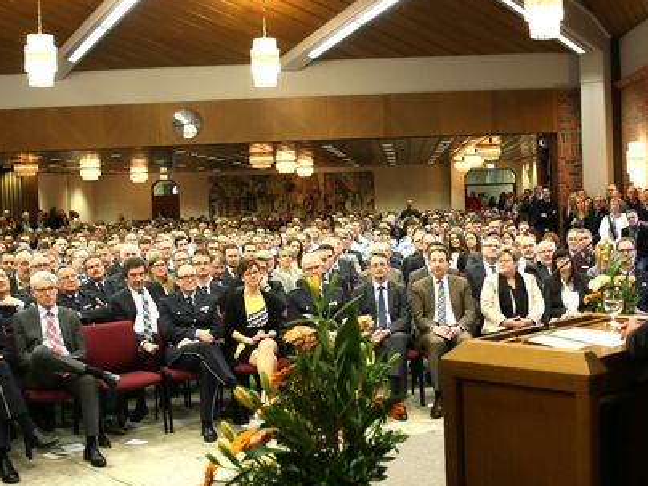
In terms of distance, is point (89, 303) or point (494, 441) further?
point (89, 303)

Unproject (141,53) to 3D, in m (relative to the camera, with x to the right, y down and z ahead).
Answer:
(-3.14, -3.26, 16.88)

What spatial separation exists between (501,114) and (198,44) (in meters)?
5.41

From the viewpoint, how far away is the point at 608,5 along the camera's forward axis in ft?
48.2

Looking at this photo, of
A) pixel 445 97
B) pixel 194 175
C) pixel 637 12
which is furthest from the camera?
pixel 194 175

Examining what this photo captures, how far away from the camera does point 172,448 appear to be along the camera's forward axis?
626 cm

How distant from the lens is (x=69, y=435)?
263 inches

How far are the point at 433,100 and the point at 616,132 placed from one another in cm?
314

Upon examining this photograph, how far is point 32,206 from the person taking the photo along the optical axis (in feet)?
92.1

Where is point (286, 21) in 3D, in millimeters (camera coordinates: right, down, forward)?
(-590, -3459, 15361)

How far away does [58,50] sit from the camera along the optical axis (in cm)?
1603

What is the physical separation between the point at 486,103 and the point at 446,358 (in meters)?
14.9

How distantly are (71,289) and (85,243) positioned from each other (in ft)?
21.8

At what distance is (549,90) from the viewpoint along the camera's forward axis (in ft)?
56.5

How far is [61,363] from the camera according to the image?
6.07 m

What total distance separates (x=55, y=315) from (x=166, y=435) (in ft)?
3.61

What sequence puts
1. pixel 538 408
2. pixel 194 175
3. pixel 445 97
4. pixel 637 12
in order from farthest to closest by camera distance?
pixel 194 175
pixel 445 97
pixel 637 12
pixel 538 408

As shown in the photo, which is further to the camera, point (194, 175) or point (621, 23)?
point (194, 175)

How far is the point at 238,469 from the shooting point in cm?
273

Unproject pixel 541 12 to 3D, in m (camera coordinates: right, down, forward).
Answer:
(2.01, -2.14, 9.17)

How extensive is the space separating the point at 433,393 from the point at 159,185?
2604 cm

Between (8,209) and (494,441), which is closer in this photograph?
(494,441)

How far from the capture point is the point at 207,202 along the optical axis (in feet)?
106
